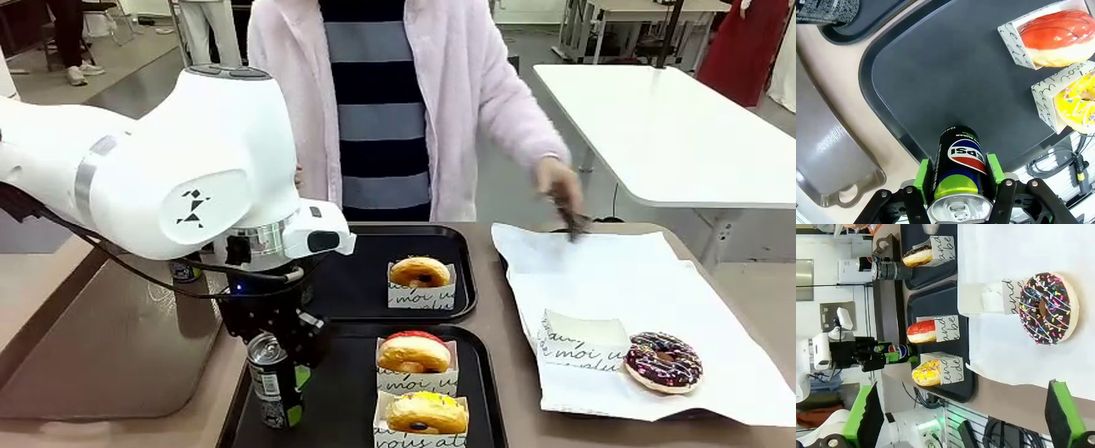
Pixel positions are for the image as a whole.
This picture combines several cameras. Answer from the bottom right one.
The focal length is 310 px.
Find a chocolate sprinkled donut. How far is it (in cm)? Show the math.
Location: (1047, 307)
Edges: (1047, 272), (1047, 344)
Apparent span = 344 - 272 = 72 px
Real span ~ 9.1 cm
Distance = focal length * real span / apparent span = 310 * 9.1 / 72 = 39.2 cm
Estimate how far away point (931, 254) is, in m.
0.628
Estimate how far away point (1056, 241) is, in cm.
38.7
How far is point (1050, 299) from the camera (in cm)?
37.3
